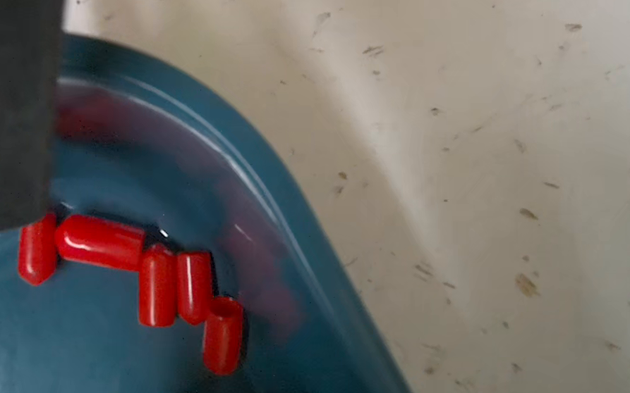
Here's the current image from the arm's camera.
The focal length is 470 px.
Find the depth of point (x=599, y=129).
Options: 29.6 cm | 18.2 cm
18.2 cm
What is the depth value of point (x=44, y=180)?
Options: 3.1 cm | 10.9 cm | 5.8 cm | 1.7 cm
5.8 cm
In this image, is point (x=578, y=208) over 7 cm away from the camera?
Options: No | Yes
Yes
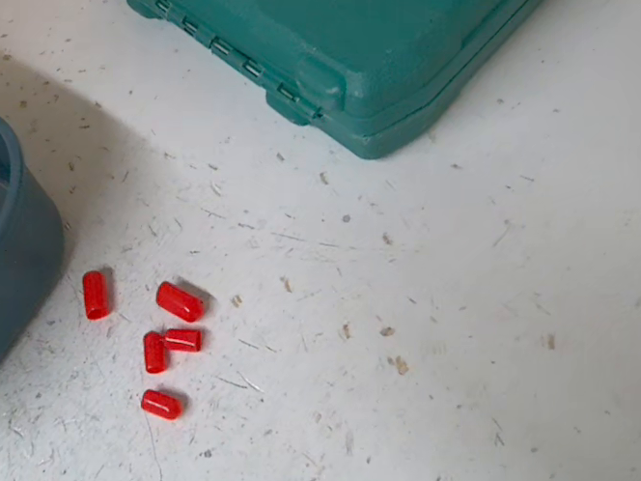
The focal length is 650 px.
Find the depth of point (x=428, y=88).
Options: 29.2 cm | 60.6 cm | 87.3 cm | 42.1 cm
29.2 cm
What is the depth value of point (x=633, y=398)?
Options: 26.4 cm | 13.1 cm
26.4 cm
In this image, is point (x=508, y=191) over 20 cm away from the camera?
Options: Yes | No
Yes
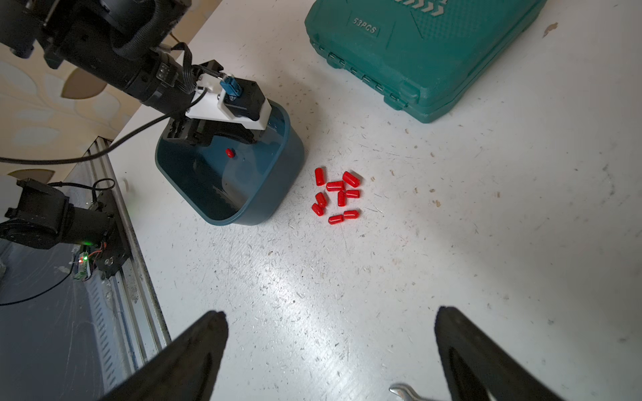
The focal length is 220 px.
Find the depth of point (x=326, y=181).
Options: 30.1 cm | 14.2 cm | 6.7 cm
30.1 cm
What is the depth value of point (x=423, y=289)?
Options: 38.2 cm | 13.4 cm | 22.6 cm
22.6 cm
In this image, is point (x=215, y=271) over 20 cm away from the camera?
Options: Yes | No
Yes
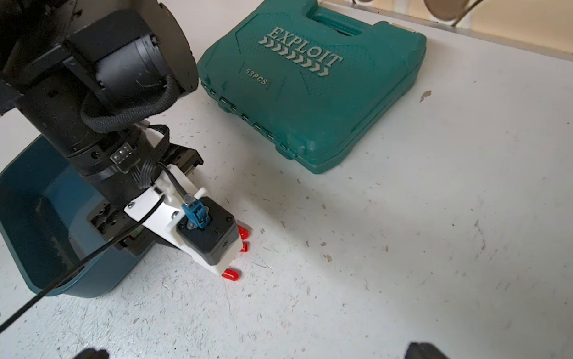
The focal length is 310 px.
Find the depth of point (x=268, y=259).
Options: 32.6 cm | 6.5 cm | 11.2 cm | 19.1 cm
32.6 cm
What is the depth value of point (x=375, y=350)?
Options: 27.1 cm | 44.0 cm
27.1 cm
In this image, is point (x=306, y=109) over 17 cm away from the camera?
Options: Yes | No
Yes
